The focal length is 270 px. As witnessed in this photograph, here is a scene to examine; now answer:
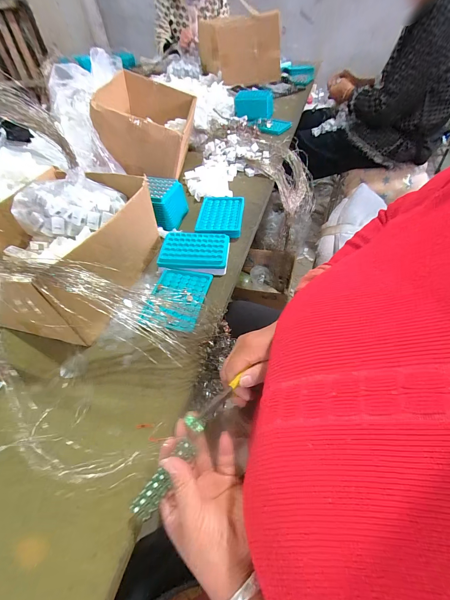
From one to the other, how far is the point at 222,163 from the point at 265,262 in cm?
70.1

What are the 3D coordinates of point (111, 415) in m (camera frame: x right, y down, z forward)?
(-0.153, 0.158, 0.361)

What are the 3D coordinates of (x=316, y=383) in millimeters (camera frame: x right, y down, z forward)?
(65, 60, 188)

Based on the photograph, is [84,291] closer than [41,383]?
Yes

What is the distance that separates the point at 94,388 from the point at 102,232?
0.226 meters

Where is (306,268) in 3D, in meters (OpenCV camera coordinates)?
(0.468, -0.176, 1.567)

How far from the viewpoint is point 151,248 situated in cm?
55.7

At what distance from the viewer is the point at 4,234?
1.559ft

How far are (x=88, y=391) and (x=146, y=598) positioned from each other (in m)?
0.273

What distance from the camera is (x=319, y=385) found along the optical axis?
0.185 metres

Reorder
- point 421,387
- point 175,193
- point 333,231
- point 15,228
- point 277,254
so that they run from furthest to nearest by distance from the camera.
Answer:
point 277,254, point 333,231, point 175,193, point 15,228, point 421,387

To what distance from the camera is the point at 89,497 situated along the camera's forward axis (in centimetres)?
30.2

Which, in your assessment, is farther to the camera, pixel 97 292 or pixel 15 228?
pixel 15 228

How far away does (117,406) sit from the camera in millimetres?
368

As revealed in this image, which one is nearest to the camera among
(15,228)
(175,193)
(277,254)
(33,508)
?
(33,508)

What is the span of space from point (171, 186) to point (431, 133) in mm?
1155

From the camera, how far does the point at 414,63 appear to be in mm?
955

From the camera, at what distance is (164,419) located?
0.349 metres

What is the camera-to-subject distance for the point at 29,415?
1.227 feet

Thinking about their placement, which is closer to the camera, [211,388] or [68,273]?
[68,273]

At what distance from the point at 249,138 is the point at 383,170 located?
26.68 inches

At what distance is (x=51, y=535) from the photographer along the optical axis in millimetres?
283

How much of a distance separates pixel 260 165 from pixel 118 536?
2.707 feet
